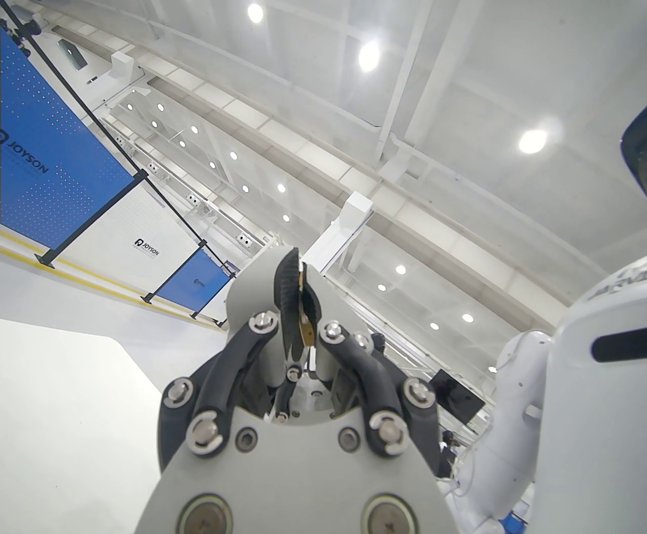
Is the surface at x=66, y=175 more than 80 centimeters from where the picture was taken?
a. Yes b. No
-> a
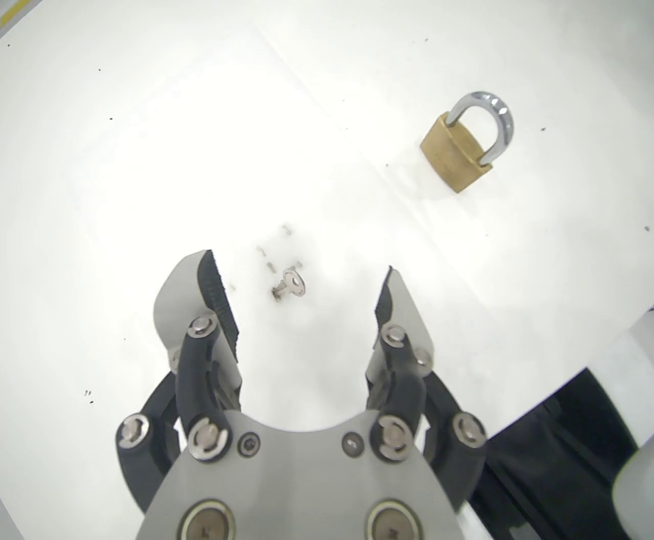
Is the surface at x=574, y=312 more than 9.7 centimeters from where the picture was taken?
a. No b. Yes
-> b
